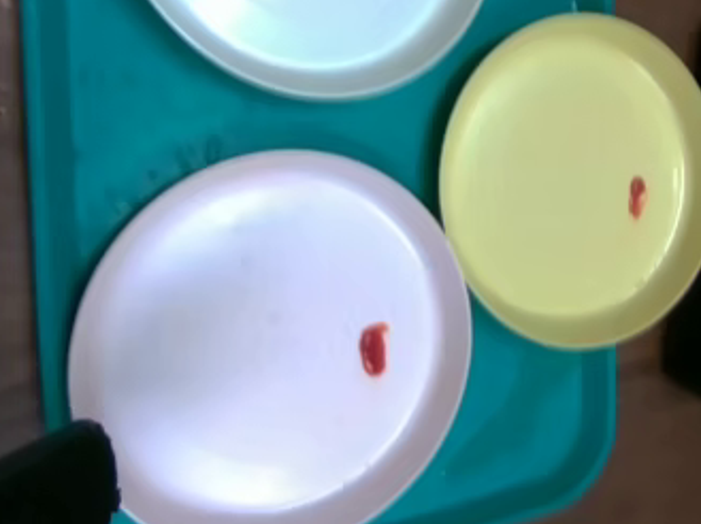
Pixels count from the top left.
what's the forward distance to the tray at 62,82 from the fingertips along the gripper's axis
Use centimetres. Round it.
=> around 21 cm
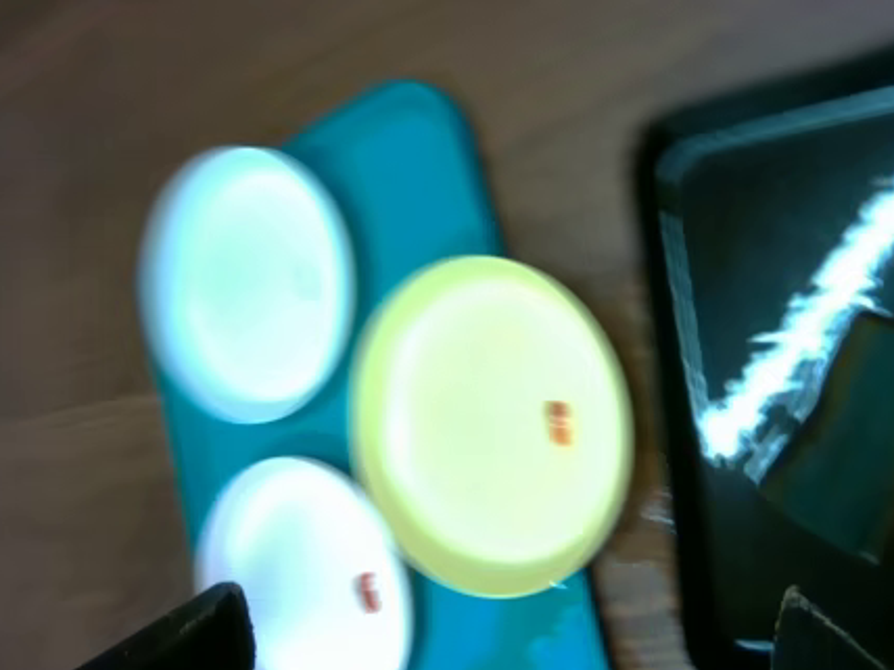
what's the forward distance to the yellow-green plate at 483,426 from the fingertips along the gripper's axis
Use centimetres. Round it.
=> around 27 cm
